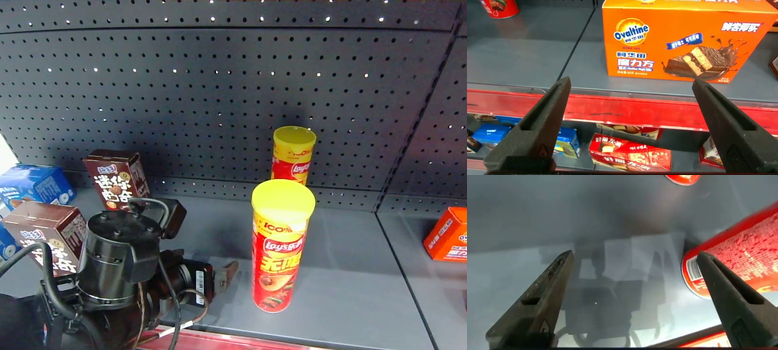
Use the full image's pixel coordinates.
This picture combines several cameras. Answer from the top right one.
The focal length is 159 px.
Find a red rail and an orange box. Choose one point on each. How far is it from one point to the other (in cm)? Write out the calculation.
Red rail: pixel (636, 105), depth ~ 21.3 cm
Orange box: pixel (680, 39), depth ~ 18.4 cm
Difference in the image plane ~ 9.3 cm
Depth difference = 21.3 - 18.4 = 2.9 cm
Total distance = sqrt(difference in the image plane**2 + depth difference**2) = sqrt(9.3**2 + 2.9**2) = 9.7 cm
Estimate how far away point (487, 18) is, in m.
0.378
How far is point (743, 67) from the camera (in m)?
0.249
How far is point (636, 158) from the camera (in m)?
0.458
